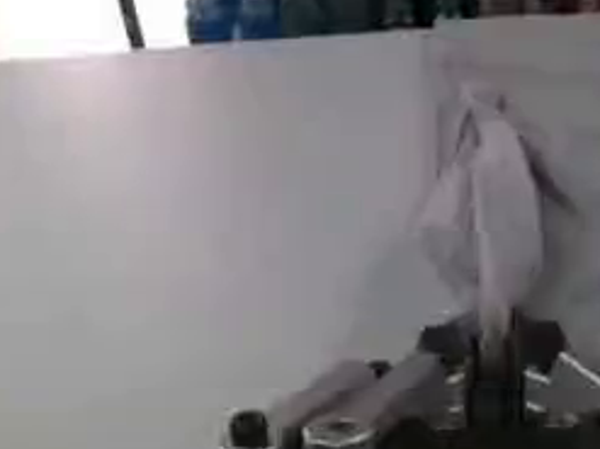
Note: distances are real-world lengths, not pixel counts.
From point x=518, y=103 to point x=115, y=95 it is 19.2 centimeters.
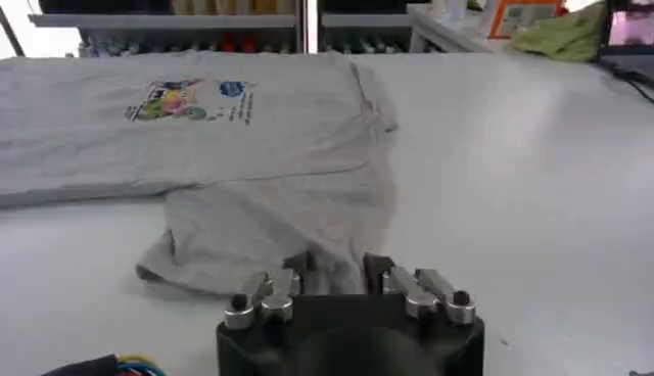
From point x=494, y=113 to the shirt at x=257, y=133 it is 30.4 centimeters.
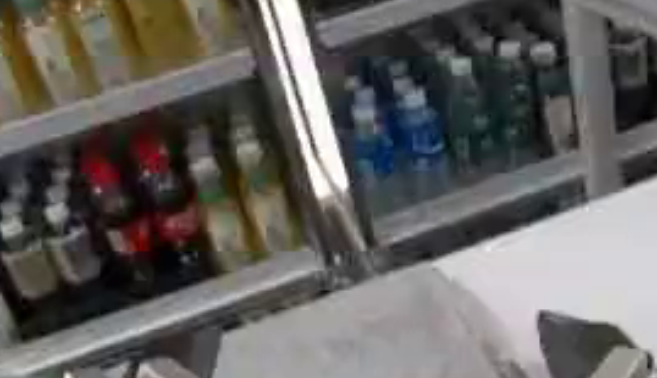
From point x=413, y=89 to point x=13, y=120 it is 57.9 centimeters.
